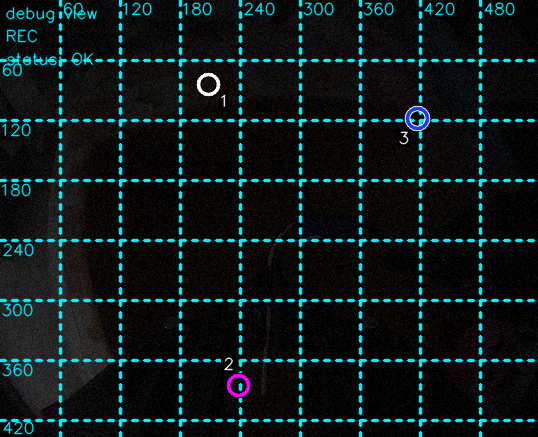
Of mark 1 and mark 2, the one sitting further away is mark 1.
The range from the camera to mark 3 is seventeen centimetres.
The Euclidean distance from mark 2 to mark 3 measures thirty-three centimetres.
